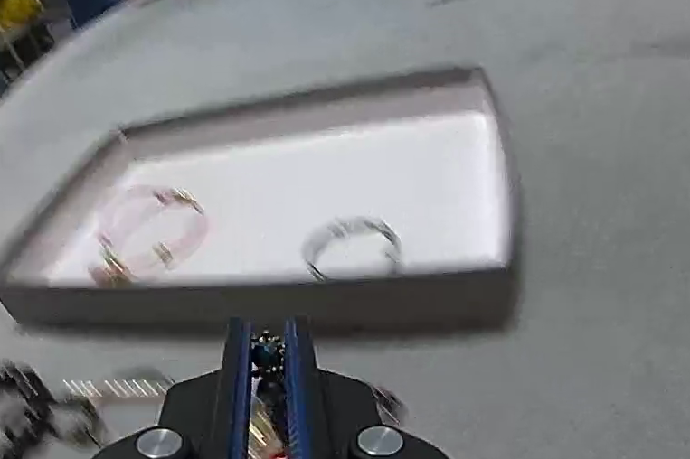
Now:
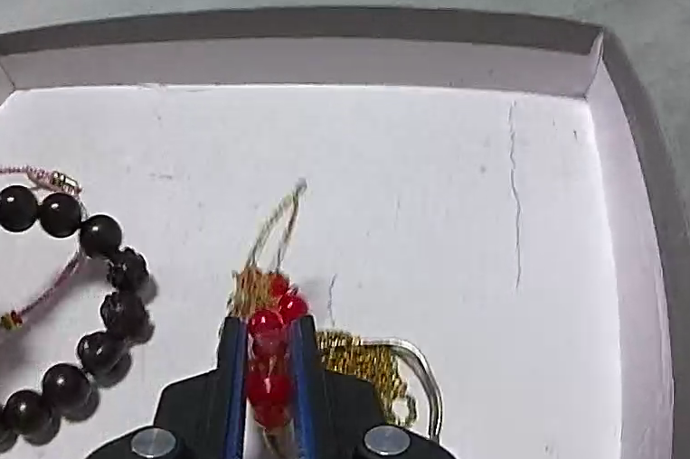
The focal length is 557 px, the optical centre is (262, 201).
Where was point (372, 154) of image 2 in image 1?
[357, 157]
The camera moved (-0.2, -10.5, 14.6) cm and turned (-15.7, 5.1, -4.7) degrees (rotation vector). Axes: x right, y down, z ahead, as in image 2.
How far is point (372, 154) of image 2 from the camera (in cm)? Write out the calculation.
Match in image 1: (357, 157)
Lens distortion: small
With the camera's turn undone = (357, 157) rotated by (15.7, -5.1, 4.7) degrees = (320, 4)
Parallax in y = 4 - 154 = -150 px
Pixels from centre = 4 - 201 = -197 px
Depth = (focal length * move down - pixels from centre * move ahead) / parallax = (557 * (-10.5) - (-197) * 14.6) / (-150) = (-5848.5 - (-2876.2)) / (-150) = -2972.3 / (-150) = 19.8 cm
